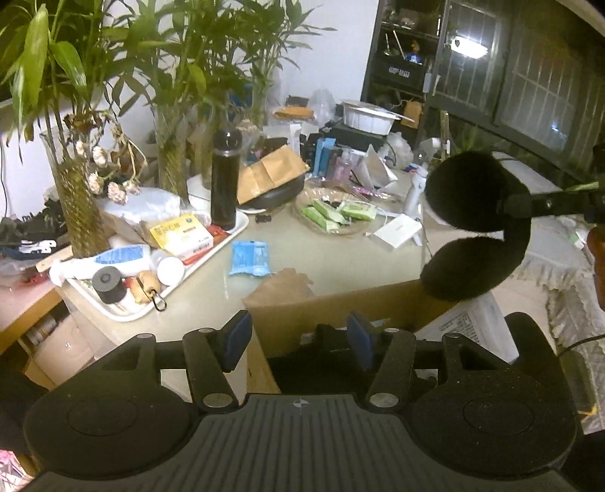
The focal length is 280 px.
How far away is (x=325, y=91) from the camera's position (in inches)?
45.90

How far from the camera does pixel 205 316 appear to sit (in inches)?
17.95

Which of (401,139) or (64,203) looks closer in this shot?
(64,203)

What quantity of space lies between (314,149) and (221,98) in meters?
0.406

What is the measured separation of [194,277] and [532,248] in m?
1.703

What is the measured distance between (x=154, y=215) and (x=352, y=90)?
137.7 centimetres

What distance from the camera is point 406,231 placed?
749 millimetres

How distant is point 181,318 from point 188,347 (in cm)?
39.8

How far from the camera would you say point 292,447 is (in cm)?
4.4

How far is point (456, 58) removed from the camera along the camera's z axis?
5.364ft

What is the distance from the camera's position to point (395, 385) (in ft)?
0.218

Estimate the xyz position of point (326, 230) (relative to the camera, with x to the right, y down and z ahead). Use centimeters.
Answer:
(7.0, -5.6, 73.1)

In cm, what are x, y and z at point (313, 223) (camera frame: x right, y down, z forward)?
(3.6, -7.6, 74.4)

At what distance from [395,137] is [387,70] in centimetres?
43.9

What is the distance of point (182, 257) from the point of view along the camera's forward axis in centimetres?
54.1

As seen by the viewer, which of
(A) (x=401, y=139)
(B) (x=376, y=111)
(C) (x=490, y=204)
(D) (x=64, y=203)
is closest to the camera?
(C) (x=490, y=204)

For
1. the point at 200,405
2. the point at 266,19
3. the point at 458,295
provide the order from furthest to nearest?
the point at 266,19, the point at 458,295, the point at 200,405

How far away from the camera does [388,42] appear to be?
3.971ft

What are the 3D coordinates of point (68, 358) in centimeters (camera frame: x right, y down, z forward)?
(-68.7, 31.7, 57.7)

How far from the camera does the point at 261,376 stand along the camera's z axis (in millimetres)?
225

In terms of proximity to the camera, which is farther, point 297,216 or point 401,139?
point 401,139

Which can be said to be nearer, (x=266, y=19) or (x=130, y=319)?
(x=130, y=319)

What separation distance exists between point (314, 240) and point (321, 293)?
18.8cm
